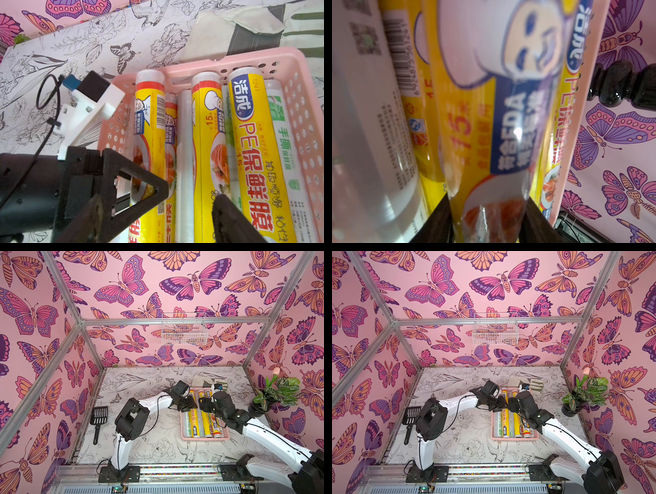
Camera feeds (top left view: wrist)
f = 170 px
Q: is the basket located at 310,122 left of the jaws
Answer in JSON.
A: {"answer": false}
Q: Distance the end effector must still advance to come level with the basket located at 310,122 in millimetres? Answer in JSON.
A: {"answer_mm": 88}
